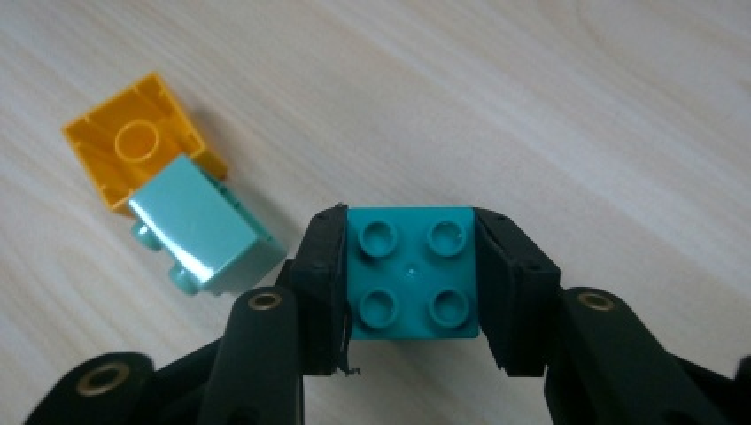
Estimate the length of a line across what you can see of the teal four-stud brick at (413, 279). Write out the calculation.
Physical size: about 3.1 cm
Edges: (413, 208), (413, 339)
Size in the image = 339 - 208 = 131 px
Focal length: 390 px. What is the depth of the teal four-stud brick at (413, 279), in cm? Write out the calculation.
Distance = focal length * physical size / size in the image = 390 * 3.1 / 131 = 9.2 cm
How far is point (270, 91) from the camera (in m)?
0.140
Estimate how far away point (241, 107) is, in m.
0.138
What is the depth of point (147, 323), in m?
0.121
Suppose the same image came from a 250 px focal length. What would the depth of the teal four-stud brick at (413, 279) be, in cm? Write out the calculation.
Distance = focal length * physical size / size in the image = 250 * 3.1 / 131 = 5.9 cm
